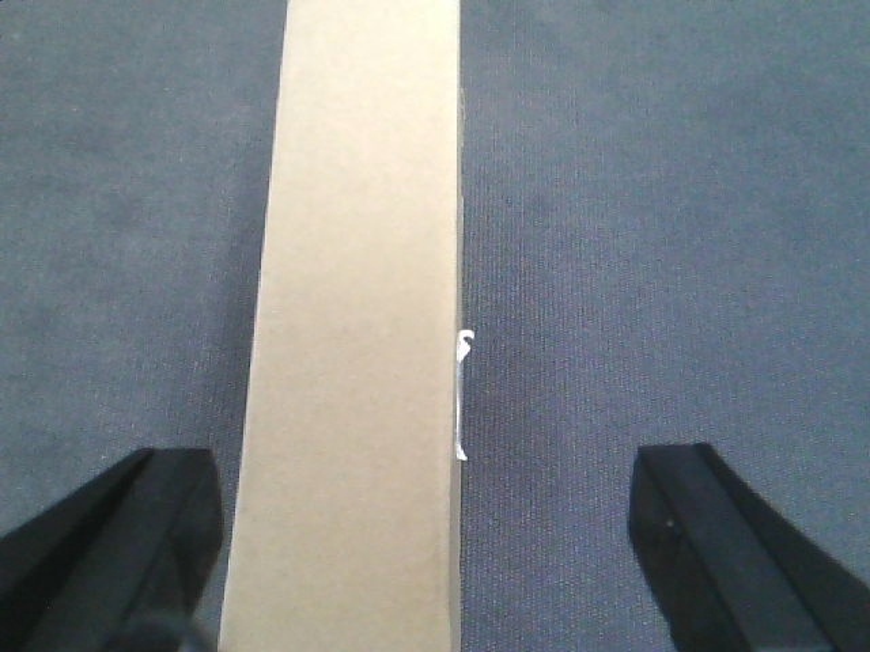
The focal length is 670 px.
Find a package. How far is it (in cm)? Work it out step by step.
Pixel: (356, 341)
Edge pixels: (256, 325), (455, 326)
Span in pixels = sqrt((455 - 256)^2 + (326 - 325)^2) = 199 px
Actual span: about 5.3 cm
Distance from the camera = focal length * actual span / span in pixels = 670 * 5.3 / 199 = 17.8 cm
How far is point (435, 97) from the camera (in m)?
0.202
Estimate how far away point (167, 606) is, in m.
0.082
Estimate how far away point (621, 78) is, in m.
0.380
